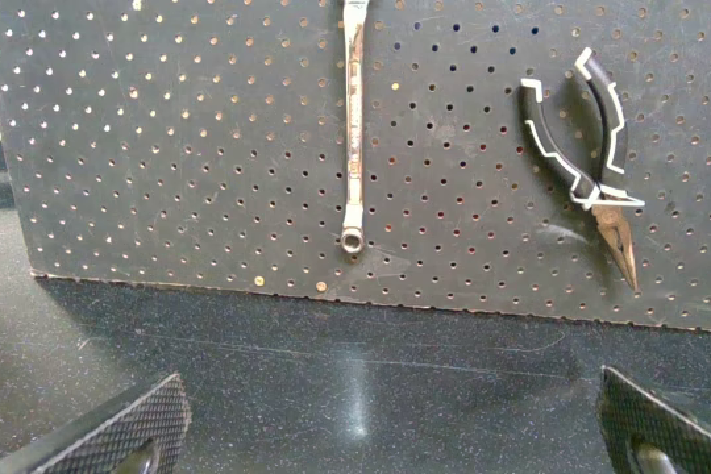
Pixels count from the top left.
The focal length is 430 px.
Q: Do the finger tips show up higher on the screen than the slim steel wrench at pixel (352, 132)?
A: No
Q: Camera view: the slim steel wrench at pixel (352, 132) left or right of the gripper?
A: Left
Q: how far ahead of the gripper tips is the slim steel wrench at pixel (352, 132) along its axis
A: 23.2 centimetres
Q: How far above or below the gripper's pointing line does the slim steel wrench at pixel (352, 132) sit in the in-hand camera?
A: 0.6 centimetres up
